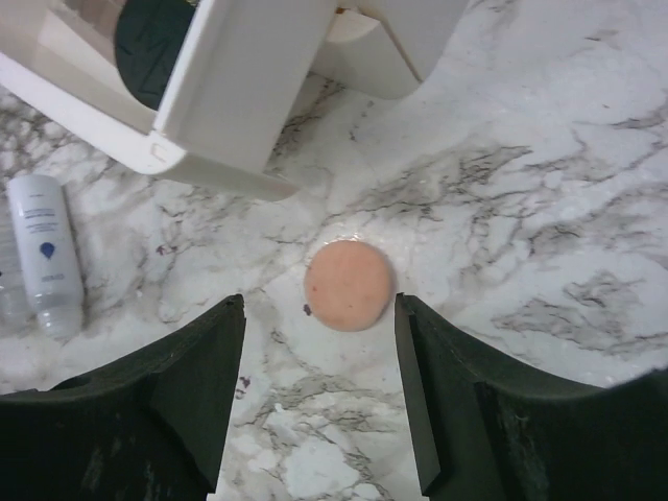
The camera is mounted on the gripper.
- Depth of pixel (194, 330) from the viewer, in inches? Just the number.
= 4.3
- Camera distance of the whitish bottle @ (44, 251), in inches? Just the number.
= 14.4
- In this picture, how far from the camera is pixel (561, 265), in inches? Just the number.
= 8.7
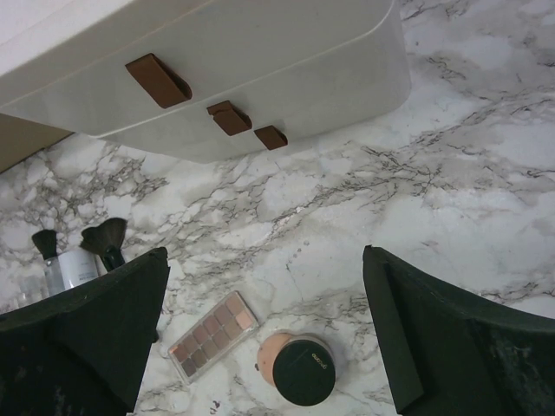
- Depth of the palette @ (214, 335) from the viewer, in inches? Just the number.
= 16.1
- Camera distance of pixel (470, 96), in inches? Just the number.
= 12.2
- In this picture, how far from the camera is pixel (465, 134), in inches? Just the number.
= 12.3
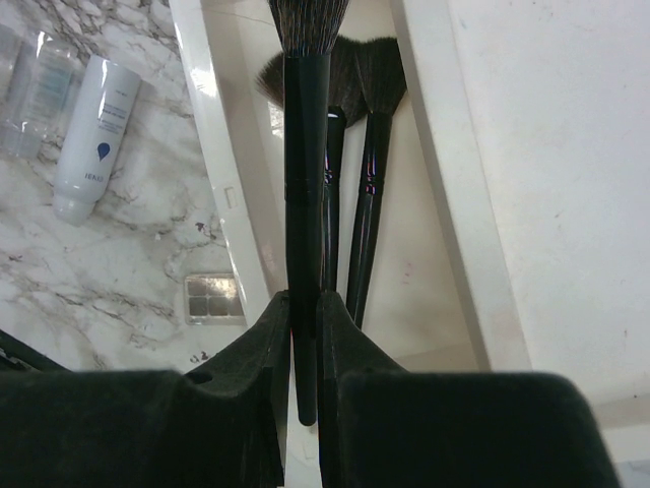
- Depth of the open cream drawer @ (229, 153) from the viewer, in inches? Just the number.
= 6.8
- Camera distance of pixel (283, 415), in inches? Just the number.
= 4.0
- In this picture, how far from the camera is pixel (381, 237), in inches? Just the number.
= 9.4
